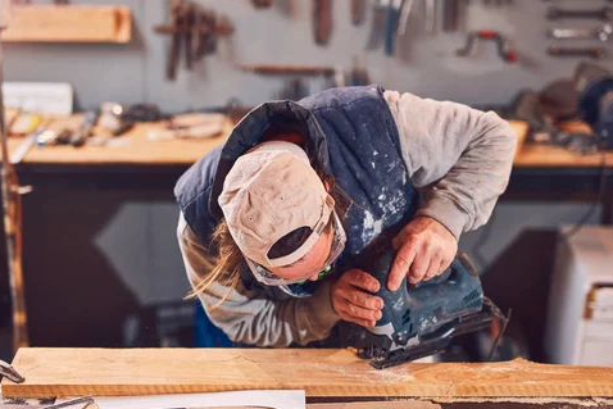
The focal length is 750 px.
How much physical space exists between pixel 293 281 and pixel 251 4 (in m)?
2.23

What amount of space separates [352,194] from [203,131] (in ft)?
4.99

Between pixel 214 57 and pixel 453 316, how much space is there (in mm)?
2162

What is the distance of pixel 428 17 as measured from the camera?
11.4 ft

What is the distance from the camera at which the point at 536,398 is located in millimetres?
1556

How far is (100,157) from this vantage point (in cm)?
291

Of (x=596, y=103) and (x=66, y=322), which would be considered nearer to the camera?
(x=596, y=103)

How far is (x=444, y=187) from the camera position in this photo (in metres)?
1.85

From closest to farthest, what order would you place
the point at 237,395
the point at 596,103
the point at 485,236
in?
the point at 237,395 → the point at 596,103 → the point at 485,236

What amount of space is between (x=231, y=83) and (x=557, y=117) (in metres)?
1.50

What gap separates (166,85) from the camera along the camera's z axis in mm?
3553

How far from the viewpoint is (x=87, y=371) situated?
1549 millimetres

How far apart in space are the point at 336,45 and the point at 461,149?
1.78 meters

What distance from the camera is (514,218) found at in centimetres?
375

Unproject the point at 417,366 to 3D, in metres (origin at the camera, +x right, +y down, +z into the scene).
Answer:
(0.24, 0.35, 1.62)

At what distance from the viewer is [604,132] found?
2.98 m

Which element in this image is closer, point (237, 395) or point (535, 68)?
point (237, 395)

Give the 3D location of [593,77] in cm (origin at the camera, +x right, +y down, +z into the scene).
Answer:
(120, -53, 316)

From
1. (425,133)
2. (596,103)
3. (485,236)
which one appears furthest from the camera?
(485,236)

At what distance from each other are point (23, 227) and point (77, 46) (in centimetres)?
92

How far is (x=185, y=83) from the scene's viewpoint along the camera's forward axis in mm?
3551

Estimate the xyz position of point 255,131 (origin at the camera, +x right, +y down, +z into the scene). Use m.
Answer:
(-0.10, -0.15, 1.53)

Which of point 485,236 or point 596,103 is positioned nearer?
point 596,103
